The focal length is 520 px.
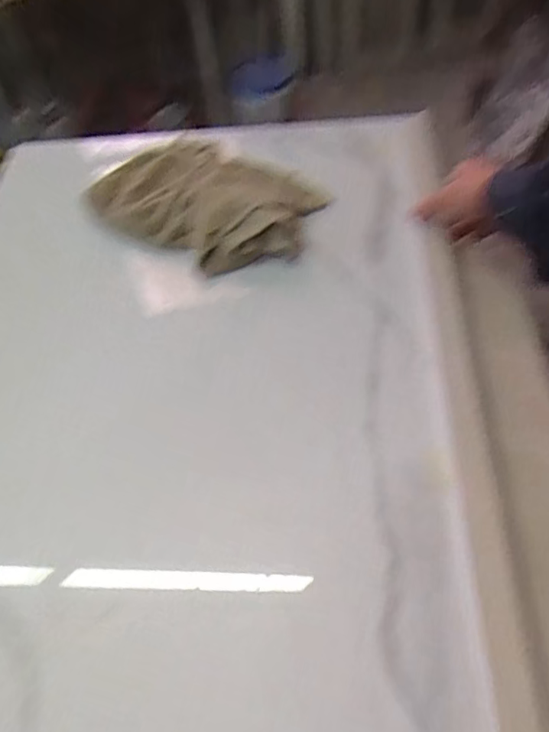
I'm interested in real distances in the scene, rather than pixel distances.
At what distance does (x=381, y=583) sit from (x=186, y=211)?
48.9 centimetres

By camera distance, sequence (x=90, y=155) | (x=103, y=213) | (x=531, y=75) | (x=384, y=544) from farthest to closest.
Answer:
1. (x=531, y=75)
2. (x=90, y=155)
3. (x=103, y=213)
4. (x=384, y=544)

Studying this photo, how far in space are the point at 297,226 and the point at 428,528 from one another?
391 mm

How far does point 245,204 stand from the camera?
2.123 ft

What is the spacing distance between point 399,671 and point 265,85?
2.298 m

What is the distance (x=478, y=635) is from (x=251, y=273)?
43.6 cm

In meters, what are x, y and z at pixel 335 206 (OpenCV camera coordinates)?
(0.079, -0.208, 0.704)

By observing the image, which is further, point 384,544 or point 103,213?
point 103,213

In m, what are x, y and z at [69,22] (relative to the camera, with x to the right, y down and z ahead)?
(-0.682, -1.133, 1.808)

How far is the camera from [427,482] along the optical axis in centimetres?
47.5

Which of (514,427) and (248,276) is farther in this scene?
(248,276)

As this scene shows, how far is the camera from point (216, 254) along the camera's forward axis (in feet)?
2.103

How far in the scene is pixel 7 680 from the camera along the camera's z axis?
1.376ft

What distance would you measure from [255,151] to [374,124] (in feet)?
0.647

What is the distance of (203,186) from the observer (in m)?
0.664

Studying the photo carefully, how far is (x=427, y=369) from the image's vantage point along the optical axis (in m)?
0.559

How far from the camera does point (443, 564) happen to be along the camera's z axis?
0.422 m

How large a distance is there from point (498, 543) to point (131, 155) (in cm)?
67.8

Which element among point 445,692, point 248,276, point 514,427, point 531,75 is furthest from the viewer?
point 531,75

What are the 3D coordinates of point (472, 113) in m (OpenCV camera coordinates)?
(0.796, -1.012, 2.210)

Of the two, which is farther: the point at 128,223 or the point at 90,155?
the point at 90,155

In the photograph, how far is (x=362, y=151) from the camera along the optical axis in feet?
2.570

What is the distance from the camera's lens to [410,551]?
0.434 meters
